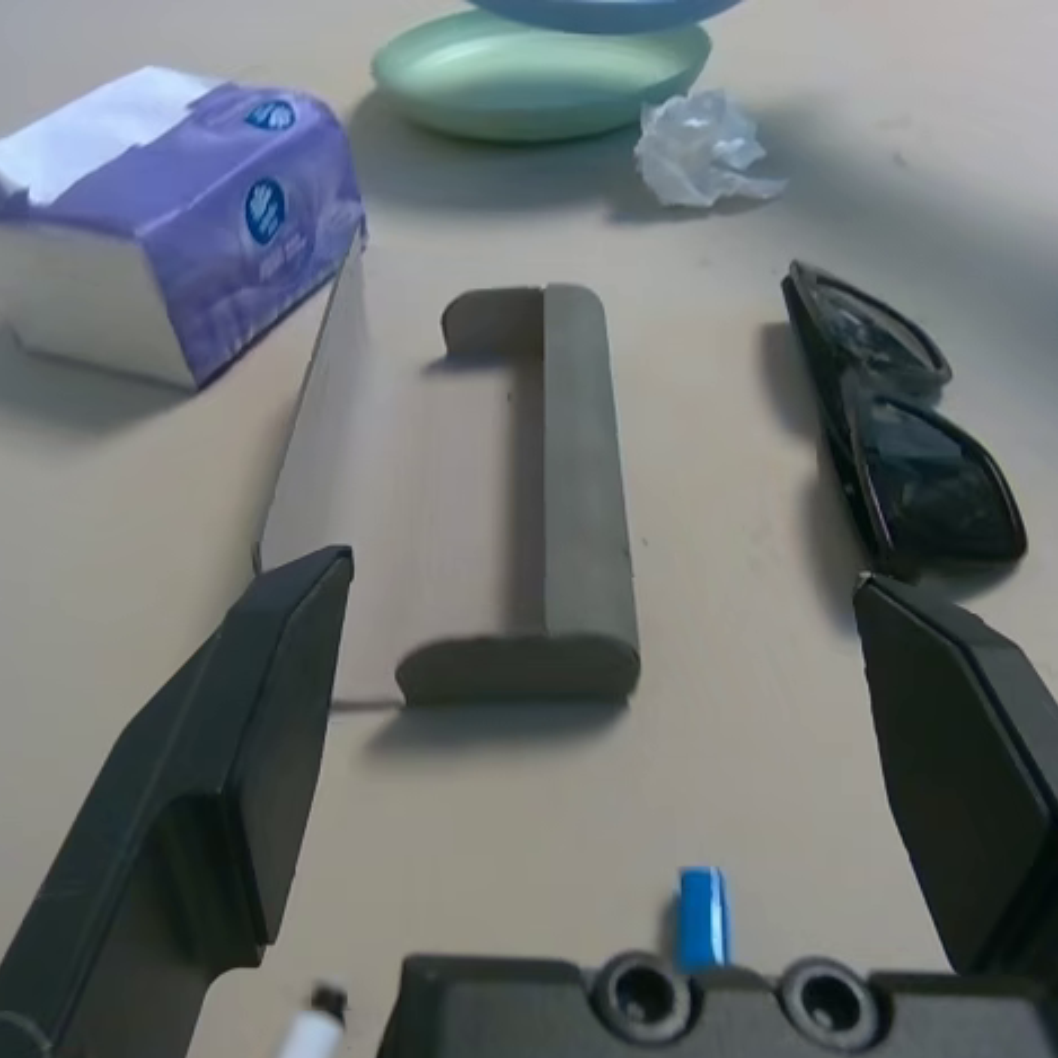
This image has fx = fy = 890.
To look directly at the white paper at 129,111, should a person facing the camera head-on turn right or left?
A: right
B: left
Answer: A: right
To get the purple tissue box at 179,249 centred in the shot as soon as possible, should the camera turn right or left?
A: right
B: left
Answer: B: left
